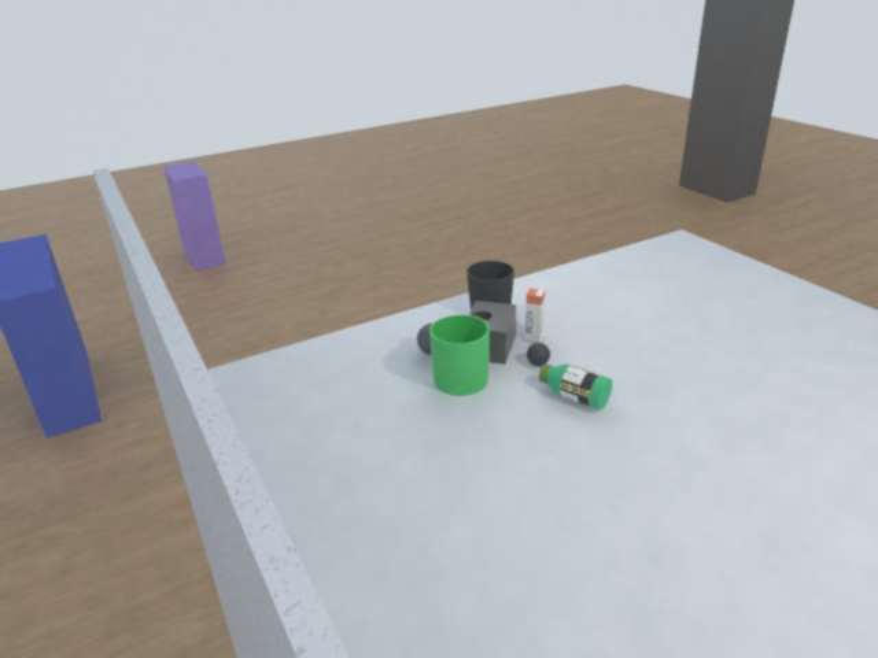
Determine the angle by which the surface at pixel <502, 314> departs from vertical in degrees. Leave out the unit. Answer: 89
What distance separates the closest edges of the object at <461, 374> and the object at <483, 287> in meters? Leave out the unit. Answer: 0.14
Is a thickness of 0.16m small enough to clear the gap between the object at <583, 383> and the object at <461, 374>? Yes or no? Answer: no
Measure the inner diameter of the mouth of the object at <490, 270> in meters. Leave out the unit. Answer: 0.08
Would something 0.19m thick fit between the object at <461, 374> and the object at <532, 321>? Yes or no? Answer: no
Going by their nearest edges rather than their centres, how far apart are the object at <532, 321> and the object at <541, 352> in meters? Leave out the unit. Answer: 0.05
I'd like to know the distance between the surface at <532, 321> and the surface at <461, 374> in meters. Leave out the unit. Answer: 0.20
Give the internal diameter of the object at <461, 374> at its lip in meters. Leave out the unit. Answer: 0.09
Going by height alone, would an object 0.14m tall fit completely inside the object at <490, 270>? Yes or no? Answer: no
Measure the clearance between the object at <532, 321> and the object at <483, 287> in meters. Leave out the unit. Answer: 0.06
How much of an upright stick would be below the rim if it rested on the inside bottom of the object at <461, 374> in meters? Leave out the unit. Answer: 0.09
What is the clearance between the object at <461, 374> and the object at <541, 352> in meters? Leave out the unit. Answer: 0.07
